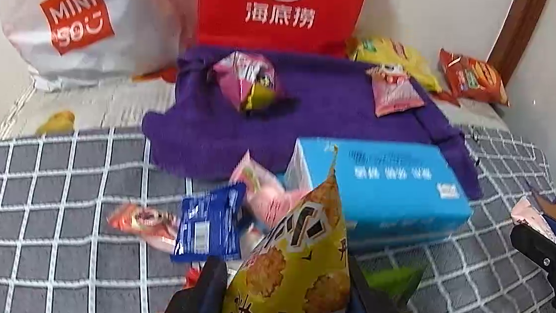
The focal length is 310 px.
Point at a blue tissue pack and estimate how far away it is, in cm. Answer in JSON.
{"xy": [403, 194], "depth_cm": 23.2}
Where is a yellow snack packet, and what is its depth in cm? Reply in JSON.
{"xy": [284, 304], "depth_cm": 8.6}
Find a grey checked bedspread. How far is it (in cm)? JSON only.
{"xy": [33, 266], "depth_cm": 18.8}
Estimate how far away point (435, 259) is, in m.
0.264
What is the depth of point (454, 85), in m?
0.520
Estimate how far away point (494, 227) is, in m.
0.304
